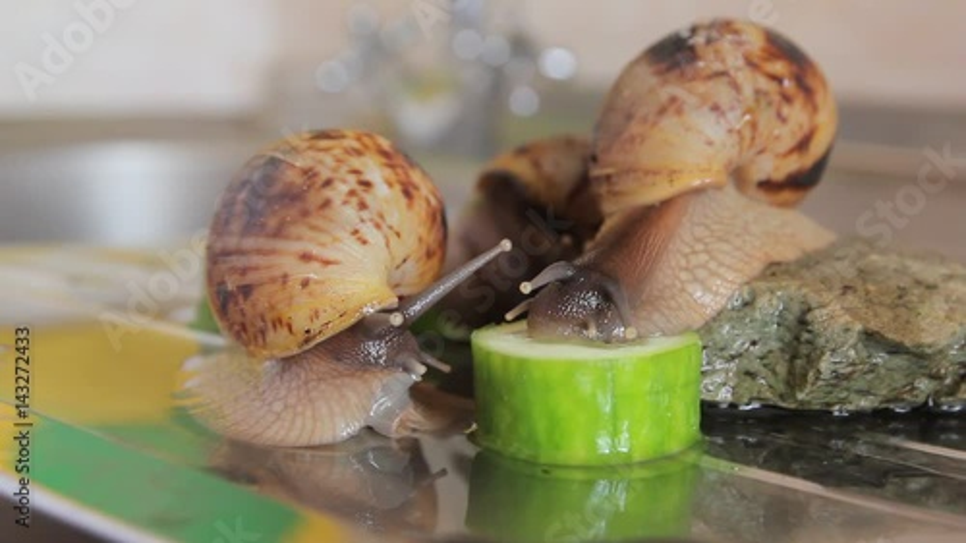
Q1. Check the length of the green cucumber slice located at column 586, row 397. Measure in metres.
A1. 0.044 m.

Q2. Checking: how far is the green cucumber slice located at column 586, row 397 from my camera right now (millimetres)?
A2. 425 mm.

